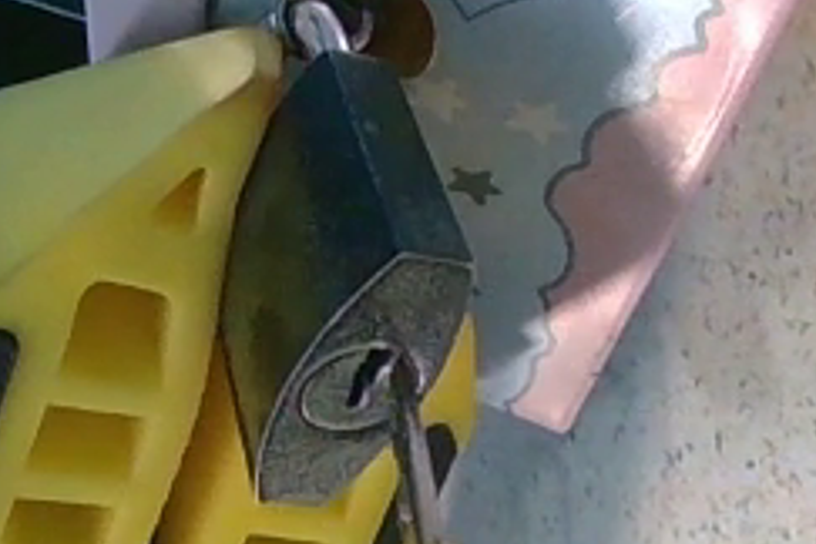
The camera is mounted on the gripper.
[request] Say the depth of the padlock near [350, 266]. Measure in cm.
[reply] Roughly 10.7 centimetres from the viewpoint.
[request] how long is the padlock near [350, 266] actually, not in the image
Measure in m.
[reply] close to 0.041 metres
